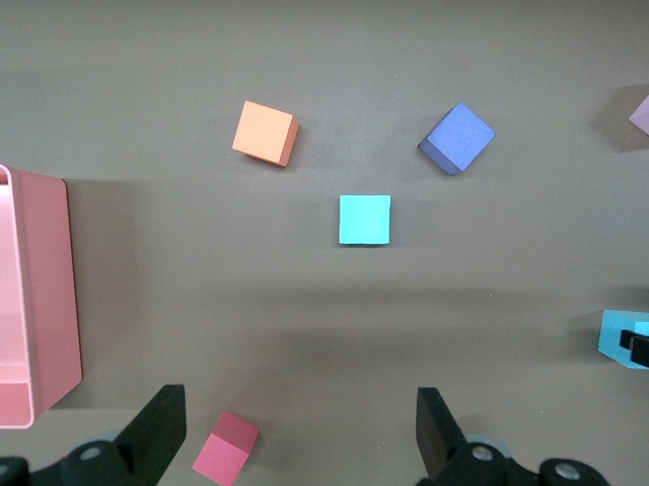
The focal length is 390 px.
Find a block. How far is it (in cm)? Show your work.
Pixel: (460, 136)
Edge pixels: (438, 123), (475, 156)
Apparent size = √((475 − 438)² + (156 − 123)²) = 50 px
True size ≈ 5.9 cm
Distance = focal length × true size / apparent size = 390 × 5.9 / 50 = 46.0 cm
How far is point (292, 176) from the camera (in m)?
0.53
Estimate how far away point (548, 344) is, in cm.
54.6
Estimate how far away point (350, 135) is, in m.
0.53
